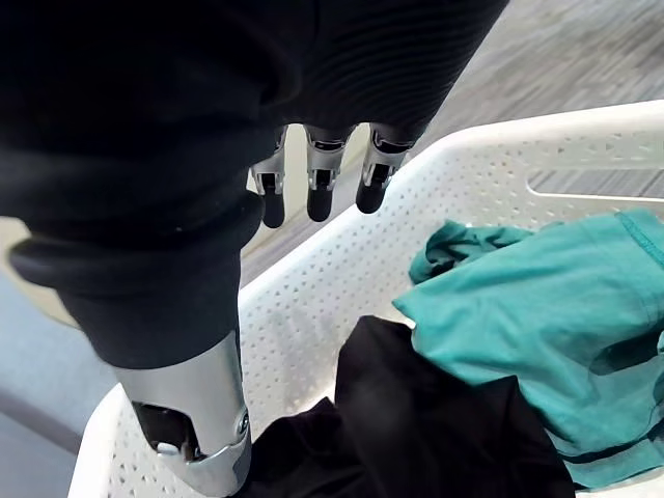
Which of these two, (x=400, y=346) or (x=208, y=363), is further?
(x=400, y=346)

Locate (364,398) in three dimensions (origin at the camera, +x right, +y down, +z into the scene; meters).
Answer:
(0.026, 0.089, 0.206)

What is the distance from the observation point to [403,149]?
0.118 metres

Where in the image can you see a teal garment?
(540, 331)

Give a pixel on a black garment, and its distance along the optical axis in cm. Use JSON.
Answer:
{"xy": [436, 424], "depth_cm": 17.4}

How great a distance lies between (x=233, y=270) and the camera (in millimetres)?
66

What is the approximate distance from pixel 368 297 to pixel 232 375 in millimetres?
203

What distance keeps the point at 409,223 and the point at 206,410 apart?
0.236m

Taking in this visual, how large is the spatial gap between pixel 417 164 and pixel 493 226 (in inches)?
3.35

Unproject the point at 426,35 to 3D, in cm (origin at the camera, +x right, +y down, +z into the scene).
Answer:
(1.7, -3.7, 5.2)

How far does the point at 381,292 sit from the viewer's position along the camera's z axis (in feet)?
0.905

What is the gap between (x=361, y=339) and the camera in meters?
0.248

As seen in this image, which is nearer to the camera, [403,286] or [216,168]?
[216,168]

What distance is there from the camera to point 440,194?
0.277 meters

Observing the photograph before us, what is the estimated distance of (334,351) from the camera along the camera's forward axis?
26.4 centimetres

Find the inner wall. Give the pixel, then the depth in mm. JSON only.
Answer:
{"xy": [310, 312], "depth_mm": 251}

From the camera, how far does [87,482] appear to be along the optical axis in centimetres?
18.8

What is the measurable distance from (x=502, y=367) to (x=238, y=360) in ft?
0.493

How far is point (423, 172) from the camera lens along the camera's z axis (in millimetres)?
268
